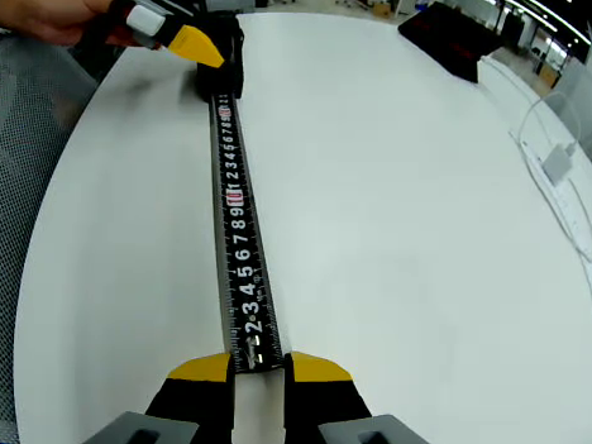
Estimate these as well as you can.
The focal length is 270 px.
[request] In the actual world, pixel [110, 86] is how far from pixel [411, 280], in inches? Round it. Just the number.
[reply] 16
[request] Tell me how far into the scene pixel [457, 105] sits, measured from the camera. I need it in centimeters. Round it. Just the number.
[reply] 30
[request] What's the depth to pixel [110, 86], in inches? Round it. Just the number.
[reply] 10
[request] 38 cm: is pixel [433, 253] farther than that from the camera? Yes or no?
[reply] No
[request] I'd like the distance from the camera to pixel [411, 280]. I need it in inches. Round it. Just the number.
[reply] 6
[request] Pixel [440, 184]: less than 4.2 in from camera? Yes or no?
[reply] No
